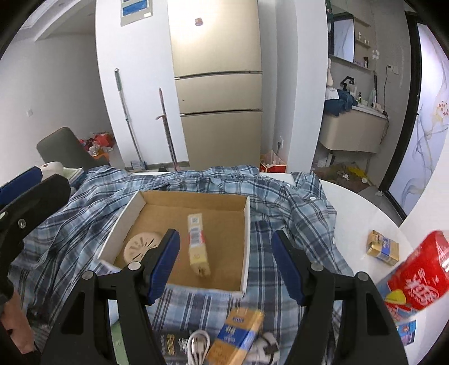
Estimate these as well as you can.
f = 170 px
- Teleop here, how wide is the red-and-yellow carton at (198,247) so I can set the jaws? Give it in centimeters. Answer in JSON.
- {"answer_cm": 2.3}
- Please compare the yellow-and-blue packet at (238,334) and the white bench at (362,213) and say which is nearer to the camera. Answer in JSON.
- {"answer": "yellow-and-blue packet"}
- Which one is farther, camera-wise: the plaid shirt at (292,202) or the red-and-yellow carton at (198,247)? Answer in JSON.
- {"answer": "plaid shirt"}
